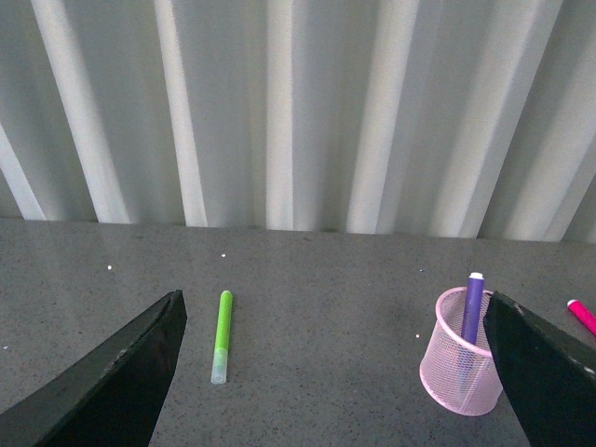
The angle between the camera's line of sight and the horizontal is 30°.
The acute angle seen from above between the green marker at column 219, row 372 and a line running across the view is 85°.
